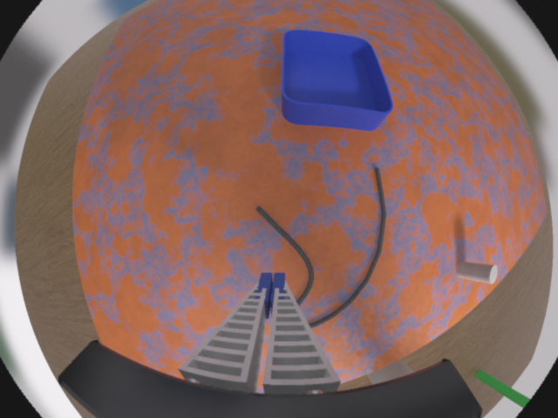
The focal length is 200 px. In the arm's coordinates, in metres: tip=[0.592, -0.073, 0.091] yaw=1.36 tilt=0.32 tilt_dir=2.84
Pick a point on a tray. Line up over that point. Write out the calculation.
Tray: pixel (332, 81)
Spot straight below the gripper: (277, 261)
Offset right in the image ~ 0.081 m
Offset up in the image ~ 0.241 m
Image right, in the arm's axes = (cos(yaw), sin(yaw)) = (cos(1.36), sin(1.36)) = (0.209, 0.978)
Image up, in the arm's axes = (-sin(yaw), cos(yaw)) = (-0.978, 0.209)
Move = offset right * image right + offset up * image up = 0.081 * (0.209, 0.978) + 0.241 * (-0.978, 0.209) = (-0.219, 0.130) m
Target = tip + move = (0.592, -0.073) + (-0.219, 0.130) = (0.373, 0.057) m
Distance to move = sqrt((-0.219)**2 + 0.130**2) = 0.255 m
Lined up before the move (within 0.02 m)? 0.255 >= 0.02, so no
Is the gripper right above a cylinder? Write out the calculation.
Cylinder: pixel (477, 272)
Spot straight below the gripper: (277, 261)
Offset right in the image ~ 0.269 m
Offset up in the image ~ -0.035 m
Image right, in the arm's axes = (cos(yaw), sin(yaw)) = (cos(1.36), sin(1.36)) = (0.209, 0.978)
Image up, in the arm's axes = (-sin(yaw), cos(yaw)) = (-0.978, 0.209)
Move = offset right * image right + offset up * image up = 0.269 * (0.209, 0.978) + (-0.035) * (-0.978, 0.209) = (0.090, 0.256) m
Target = tip + move = (0.592, -0.073) + (0.090, 0.256) = (0.682, 0.183) m
Distance to move = sqrt(0.090**2 + 0.256**2) = 0.271 m
Lined up (within 0.02 m)? 0.271 >= 0.02, so no
